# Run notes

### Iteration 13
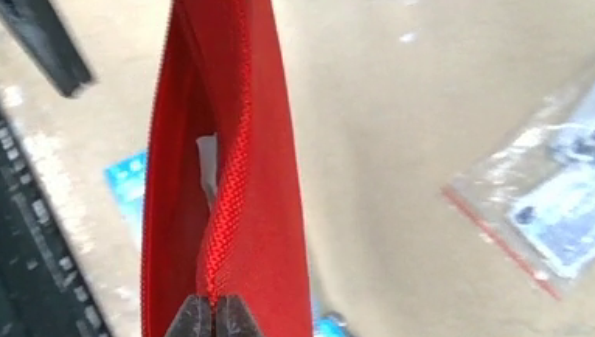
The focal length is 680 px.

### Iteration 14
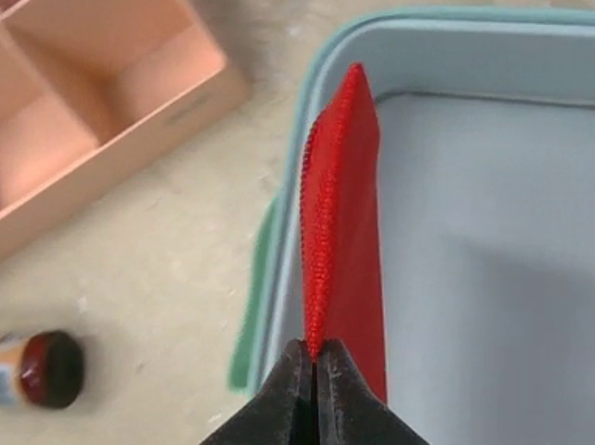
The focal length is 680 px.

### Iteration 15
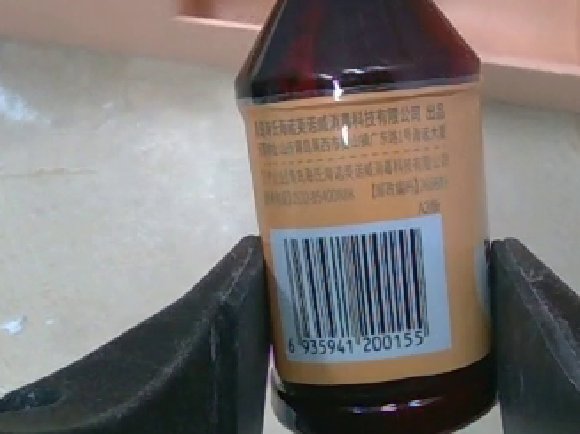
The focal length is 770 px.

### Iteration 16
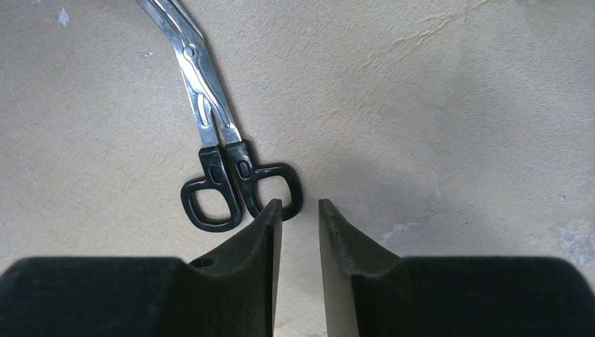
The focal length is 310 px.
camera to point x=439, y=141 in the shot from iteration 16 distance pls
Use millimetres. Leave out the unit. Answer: 146
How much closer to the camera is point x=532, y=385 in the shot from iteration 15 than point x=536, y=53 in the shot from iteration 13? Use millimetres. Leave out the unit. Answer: 298
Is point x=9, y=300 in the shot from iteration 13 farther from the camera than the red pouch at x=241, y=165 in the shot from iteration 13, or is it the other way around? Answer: point x=9, y=300 in the shot from iteration 13
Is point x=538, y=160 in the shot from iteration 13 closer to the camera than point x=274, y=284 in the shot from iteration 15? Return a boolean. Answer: False
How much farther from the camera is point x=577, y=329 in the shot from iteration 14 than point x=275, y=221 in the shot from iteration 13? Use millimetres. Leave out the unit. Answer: 126
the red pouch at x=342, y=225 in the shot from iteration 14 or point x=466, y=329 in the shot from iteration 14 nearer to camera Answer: red pouch at x=342, y=225 in the shot from iteration 14
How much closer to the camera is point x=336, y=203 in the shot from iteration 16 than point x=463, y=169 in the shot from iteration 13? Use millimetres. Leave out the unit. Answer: 232
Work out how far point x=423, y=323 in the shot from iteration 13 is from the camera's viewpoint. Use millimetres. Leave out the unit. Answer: 383
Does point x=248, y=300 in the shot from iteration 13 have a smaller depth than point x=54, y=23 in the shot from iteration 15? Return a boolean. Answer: True
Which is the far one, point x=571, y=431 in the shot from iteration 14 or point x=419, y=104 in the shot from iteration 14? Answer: point x=419, y=104 in the shot from iteration 14
